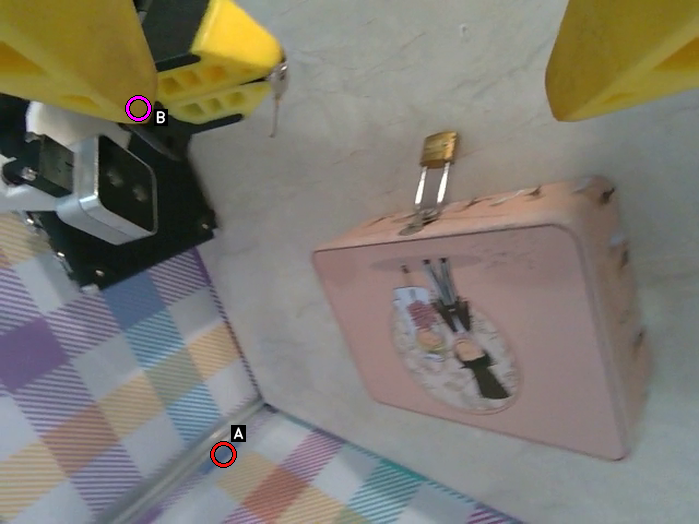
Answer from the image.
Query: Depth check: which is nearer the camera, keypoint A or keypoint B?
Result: Keypoint B
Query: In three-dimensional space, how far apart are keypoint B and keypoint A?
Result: 904 mm
